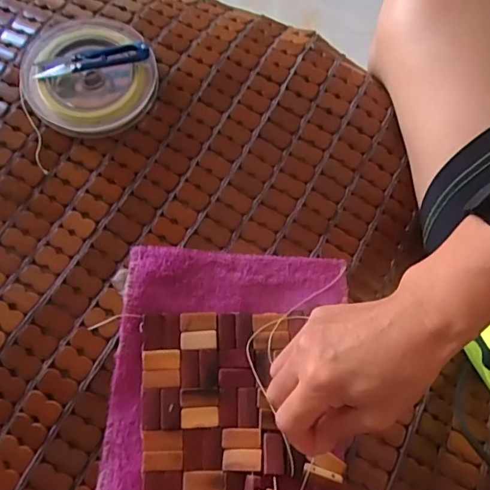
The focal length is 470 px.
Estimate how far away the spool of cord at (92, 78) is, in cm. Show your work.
Opposite edges: (20, 77), (158, 77)
True size ≈ 12.4 cm
Size in the image = 158 - 20 = 138 px
Depth = focal length * true size / size in the image = 470 * 12.4 / 138 = 42.2 cm
